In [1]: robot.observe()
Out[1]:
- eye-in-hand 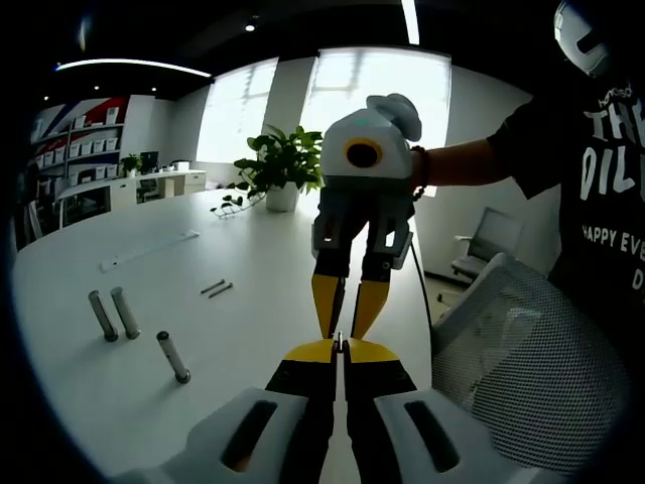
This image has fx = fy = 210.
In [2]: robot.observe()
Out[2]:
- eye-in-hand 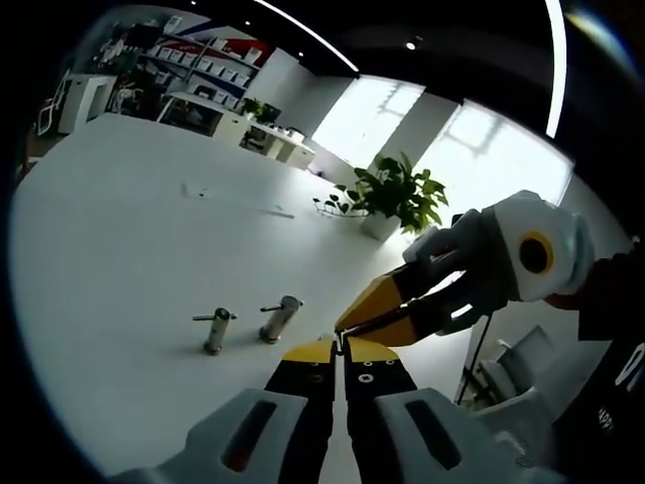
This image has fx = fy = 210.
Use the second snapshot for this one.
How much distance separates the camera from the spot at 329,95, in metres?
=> 3.99
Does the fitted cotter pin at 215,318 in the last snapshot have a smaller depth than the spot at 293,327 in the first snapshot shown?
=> yes
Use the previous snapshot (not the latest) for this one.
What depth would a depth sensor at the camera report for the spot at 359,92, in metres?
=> 2.16
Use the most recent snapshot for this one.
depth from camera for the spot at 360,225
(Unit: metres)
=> 0.91
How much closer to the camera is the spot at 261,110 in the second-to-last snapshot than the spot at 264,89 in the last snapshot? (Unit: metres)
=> 1.23
